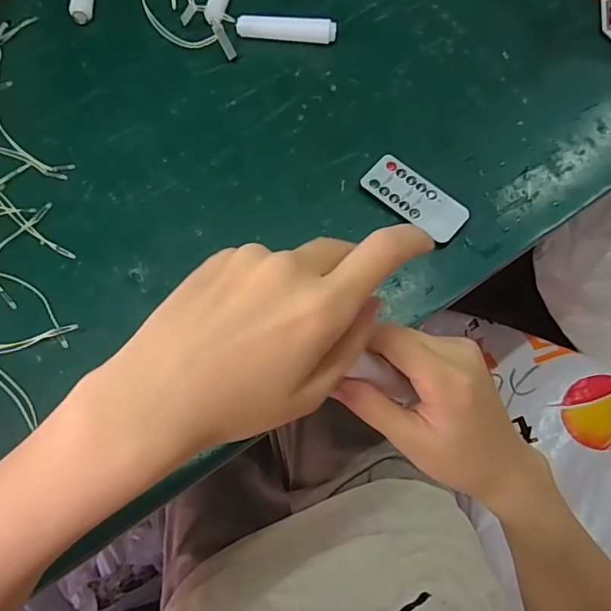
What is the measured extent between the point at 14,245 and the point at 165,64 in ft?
0.690

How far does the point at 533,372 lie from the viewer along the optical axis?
2.160 feet

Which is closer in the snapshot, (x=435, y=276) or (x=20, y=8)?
(x=435, y=276)

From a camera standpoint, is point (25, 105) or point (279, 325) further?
point (25, 105)

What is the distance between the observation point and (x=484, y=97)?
1.453 ft

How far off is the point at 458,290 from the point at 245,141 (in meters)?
0.214

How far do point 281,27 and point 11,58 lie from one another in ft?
0.836

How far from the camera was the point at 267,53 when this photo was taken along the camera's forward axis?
0.455 meters

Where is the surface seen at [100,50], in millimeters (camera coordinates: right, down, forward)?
(-194, -241, 460)

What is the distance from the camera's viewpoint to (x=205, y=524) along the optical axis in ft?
1.999

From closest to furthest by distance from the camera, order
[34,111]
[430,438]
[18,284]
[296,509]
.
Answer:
[430,438] < [18,284] < [34,111] < [296,509]

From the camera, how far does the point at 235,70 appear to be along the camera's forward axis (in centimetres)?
44.8

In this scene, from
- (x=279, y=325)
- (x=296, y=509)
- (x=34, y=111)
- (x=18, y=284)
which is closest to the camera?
(x=279, y=325)

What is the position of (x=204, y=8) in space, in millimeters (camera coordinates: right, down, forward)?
(-95, -279, 458)

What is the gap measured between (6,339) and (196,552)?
347 mm

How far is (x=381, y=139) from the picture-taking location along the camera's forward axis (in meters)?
0.427

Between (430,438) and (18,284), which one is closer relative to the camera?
(430,438)

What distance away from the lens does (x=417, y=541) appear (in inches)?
20.43

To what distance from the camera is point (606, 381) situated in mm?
608

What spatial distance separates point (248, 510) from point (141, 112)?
45.6cm

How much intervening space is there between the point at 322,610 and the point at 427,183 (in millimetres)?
369

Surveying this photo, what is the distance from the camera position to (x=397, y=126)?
0.433 m

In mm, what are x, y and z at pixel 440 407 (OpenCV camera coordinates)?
(65, 49, 254)
